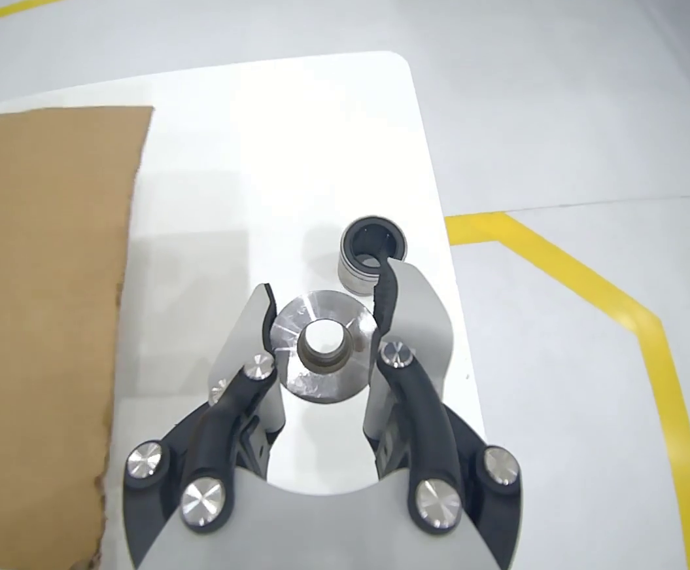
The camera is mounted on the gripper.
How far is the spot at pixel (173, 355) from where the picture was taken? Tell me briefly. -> 0.283 meters.
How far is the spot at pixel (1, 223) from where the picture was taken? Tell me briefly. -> 0.139 meters.
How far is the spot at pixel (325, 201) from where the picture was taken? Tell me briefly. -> 0.324 meters.
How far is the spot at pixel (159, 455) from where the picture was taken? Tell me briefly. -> 0.070 meters.
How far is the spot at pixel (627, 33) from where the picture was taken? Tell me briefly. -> 1.328 meters.
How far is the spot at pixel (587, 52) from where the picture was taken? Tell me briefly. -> 1.269 meters.
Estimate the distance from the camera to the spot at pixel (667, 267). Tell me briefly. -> That's 0.962 meters.
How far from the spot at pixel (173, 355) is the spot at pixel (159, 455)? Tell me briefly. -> Just about 0.245 meters.
